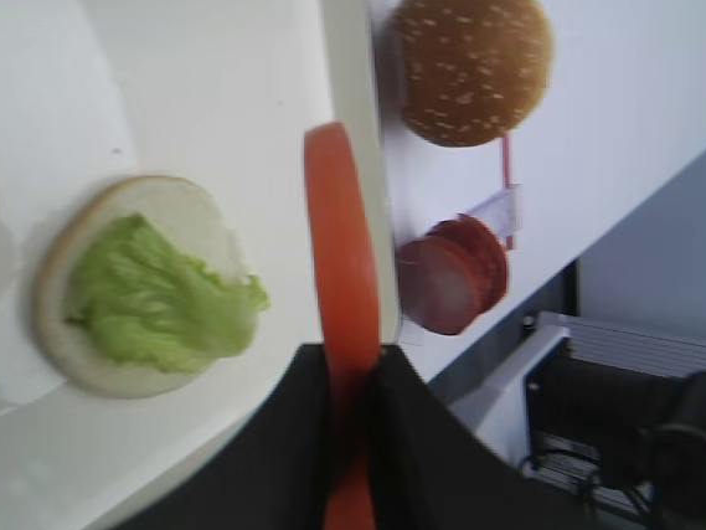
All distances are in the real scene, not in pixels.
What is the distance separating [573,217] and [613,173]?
10.2 centimetres

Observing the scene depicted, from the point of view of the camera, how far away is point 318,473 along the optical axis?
0.088m

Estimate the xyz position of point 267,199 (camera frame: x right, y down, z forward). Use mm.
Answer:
(-43, -33, 301)

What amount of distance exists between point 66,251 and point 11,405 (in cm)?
6.0

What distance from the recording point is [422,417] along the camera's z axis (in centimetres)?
8.8

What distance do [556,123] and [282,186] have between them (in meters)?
0.320

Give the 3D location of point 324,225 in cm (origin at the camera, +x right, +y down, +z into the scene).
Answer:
(-0.5, -0.7, 10.6)

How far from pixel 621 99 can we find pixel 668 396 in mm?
323

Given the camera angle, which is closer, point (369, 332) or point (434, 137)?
point (369, 332)

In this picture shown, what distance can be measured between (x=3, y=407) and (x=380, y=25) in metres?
0.259

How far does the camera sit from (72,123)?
226 millimetres

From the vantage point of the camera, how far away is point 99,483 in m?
0.255

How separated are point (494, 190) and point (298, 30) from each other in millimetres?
225

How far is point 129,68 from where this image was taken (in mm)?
240

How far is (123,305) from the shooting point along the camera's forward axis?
0.225m

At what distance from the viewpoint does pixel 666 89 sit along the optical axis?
0.732 metres

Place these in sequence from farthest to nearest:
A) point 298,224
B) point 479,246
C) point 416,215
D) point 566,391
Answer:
point 566,391
point 416,215
point 479,246
point 298,224

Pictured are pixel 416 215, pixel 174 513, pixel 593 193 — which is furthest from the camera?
pixel 593 193

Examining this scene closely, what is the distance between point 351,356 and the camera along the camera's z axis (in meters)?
0.105

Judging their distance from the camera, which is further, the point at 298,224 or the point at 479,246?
the point at 479,246

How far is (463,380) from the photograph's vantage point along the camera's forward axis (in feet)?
1.632

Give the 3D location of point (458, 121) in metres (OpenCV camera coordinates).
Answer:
(0.055, -0.075, 0.315)

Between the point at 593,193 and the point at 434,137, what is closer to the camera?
the point at 434,137
